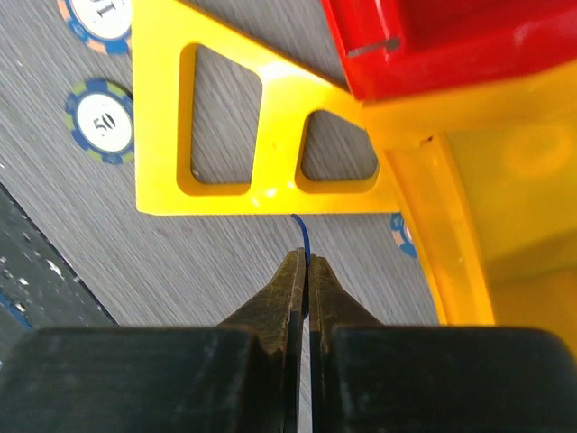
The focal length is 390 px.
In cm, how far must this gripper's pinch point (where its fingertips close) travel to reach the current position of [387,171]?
4.5

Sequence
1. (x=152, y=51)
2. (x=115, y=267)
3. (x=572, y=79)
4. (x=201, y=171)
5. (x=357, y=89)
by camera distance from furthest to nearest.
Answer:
(x=115, y=267) → (x=201, y=171) → (x=152, y=51) → (x=357, y=89) → (x=572, y=79)

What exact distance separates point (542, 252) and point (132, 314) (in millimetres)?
231

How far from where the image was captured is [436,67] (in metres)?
0.095

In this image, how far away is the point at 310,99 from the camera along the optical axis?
152 millimetres

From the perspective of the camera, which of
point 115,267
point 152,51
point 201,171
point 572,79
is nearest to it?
point 572,79

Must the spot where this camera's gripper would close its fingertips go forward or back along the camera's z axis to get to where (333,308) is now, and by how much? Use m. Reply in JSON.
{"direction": "back", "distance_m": 0.059}

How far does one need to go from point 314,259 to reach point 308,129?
64 mm

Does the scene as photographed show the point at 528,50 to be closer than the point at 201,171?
Yes

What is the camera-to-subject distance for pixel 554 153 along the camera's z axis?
152mm

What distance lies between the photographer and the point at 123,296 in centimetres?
24.2

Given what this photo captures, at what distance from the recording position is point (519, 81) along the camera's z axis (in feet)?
0.260

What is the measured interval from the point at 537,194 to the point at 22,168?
0.253 m

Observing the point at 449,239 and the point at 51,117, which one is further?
the point at 51,117

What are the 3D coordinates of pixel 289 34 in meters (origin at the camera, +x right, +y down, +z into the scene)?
(0.001, -0.073, 0.157)

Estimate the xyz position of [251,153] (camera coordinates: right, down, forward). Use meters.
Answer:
(-0.017, -0.029, 0.183)

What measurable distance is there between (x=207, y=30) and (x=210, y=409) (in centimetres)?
14.6

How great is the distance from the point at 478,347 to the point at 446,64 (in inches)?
3.17

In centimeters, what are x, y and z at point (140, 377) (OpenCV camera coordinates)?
(-1.2, 1.3, 3.3)

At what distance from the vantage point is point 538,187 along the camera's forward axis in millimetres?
159

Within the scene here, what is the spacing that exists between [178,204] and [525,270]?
0.166 m

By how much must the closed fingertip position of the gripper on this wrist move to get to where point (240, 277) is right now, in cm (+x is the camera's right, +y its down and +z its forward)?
(-3.3, 1.6, 6.9)

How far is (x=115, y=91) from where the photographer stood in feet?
0.592

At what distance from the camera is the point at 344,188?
171 mm

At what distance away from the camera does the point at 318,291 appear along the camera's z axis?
10.1 centimetres

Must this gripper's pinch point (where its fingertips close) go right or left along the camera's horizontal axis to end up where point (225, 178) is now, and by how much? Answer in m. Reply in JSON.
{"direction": "left", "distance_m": 0.037}
